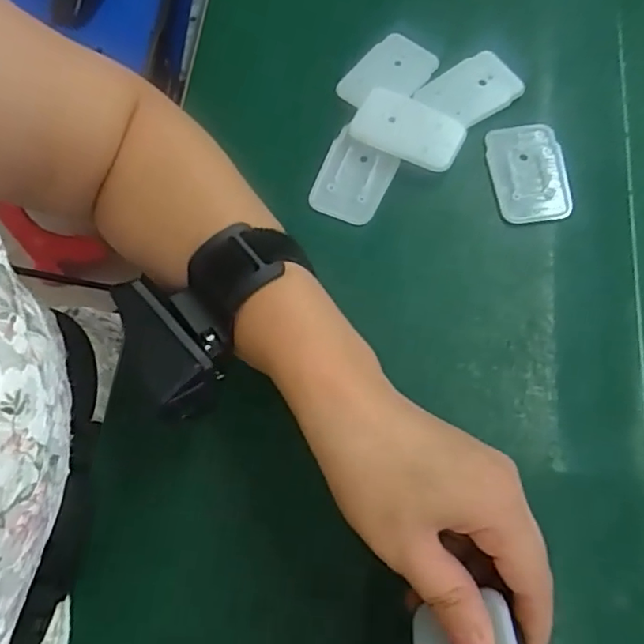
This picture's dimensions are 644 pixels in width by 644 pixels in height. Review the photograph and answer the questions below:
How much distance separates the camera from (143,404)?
30.8 cm

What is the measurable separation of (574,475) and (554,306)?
0.095 m

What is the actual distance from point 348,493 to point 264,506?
0.109m

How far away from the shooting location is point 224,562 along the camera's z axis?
308 millimetres

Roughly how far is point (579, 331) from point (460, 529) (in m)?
0.161

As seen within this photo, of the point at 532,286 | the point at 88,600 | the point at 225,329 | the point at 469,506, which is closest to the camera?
the point at 469,506

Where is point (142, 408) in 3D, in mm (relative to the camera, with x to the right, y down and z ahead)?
(-95, 46, 308)

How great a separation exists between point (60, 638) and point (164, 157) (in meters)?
0.243

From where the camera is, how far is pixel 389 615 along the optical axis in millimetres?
296

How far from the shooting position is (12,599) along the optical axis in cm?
19.8

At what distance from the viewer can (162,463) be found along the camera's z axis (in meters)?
0.312

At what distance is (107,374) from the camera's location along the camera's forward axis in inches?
14.32

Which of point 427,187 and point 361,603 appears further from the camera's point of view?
point 427,187

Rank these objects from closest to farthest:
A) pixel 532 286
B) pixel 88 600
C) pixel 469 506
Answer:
pixel 469 506 < pixel 88 600 < pixel 532 286

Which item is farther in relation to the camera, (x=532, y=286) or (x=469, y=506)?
(x=532, y=286)

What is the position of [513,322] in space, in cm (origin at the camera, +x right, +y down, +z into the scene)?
(11.0, 0.0, 33.0)

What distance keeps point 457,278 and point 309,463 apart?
137mm

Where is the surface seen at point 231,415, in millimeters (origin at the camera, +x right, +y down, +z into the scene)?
(-49, 51, 314)

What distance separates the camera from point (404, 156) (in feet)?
1.185

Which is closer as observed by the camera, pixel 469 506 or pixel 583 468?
pixel 469 506

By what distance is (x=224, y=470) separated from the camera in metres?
0.316

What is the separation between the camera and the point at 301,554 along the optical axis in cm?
31.0

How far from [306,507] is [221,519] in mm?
46
